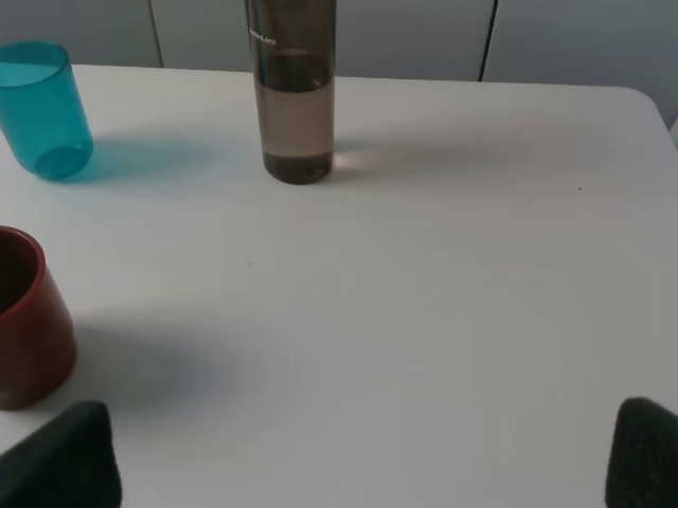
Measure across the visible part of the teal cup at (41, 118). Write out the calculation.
True size ≈ 11.1 cm
Endpoints: (19, 41), (59, 179)
Size in pixels = √((59 - 19)² + (179 - 41)²) = 144 px
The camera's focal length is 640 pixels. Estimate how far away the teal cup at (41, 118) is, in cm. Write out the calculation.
Distance = focal length × true size / size in pixels = 640 × 11.1 / 144 = 49.3 cm
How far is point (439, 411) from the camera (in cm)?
40.2
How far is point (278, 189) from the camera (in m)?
0.54
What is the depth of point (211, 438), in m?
0.38
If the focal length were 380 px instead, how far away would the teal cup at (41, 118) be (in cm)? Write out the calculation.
Distance = focal length × true size / size in pixels = 380 × 11.1 / 144 = 29.3 cm
